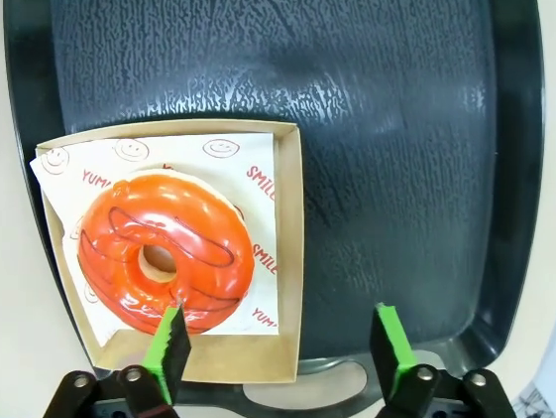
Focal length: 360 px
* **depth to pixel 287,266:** 6.9 in
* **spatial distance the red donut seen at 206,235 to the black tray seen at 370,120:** 4.0 in
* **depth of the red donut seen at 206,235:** 6.2 in
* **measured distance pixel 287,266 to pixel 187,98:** 3.9 in
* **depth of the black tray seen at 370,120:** 7.2 in
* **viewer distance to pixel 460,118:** 7.2 in
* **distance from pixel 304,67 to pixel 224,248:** 3.9 in
